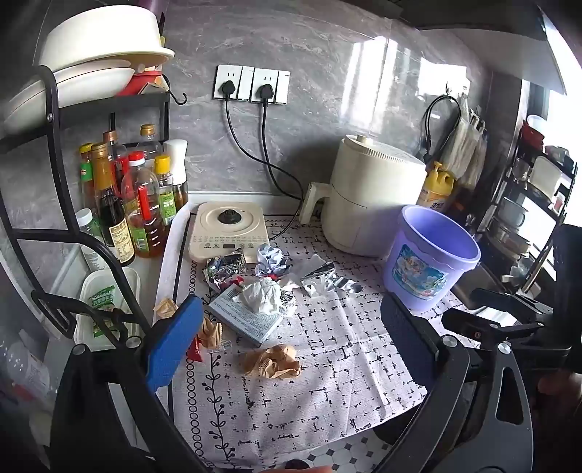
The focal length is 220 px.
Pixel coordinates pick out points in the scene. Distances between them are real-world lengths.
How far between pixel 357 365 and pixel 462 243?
0.346 m

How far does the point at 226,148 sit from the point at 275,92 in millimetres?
186

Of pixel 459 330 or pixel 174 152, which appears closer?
pixel 459 330

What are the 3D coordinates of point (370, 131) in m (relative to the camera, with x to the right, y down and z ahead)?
(0.234, -0.295, 0.575)

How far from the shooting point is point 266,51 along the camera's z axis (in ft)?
1.290

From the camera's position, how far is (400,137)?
1.970 ft

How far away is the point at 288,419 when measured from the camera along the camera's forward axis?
8.41 inches

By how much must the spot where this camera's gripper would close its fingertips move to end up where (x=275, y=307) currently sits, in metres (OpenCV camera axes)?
(-0.023, 0.077, 0.192)

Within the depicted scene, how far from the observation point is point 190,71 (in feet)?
1.240

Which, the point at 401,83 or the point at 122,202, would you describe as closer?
the point at 122,202

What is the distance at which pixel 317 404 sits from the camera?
9.31 inches

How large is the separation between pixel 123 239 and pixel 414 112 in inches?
33.31

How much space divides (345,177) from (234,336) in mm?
376

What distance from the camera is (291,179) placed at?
0.612 m

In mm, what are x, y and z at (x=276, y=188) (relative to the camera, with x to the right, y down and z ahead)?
(-40, -126, 618)

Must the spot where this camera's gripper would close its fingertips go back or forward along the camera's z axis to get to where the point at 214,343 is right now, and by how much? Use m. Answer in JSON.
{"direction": "forward", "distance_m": 0.136}

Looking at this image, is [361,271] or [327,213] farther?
[327,213]

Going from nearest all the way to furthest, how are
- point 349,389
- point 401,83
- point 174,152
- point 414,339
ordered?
point 414,339 < point 349,389 < point 174,152 < point 401,83

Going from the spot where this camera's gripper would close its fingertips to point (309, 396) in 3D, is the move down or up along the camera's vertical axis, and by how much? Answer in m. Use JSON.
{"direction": "down", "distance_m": 0.187}

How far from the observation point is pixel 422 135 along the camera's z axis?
608mm

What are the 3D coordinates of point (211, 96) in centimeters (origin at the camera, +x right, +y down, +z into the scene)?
(-18.6, -32.2, 43.2)

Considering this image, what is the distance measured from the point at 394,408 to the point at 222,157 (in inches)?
25.02

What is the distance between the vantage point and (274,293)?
33.6cm

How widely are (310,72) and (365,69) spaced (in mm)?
158

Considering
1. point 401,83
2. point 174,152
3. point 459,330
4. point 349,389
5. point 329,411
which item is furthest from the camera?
point 401,83

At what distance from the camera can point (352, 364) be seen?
0.970 feet

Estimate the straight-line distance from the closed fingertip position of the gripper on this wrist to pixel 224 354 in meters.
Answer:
0.227
